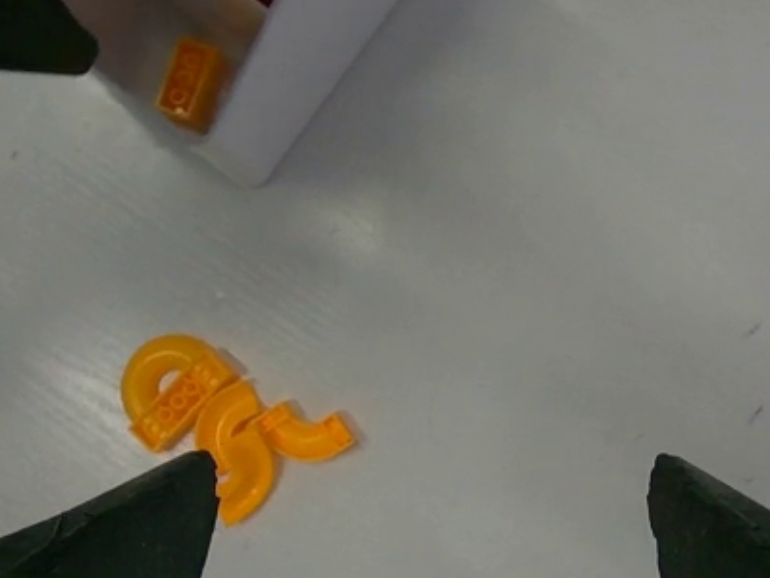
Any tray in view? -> Yes.
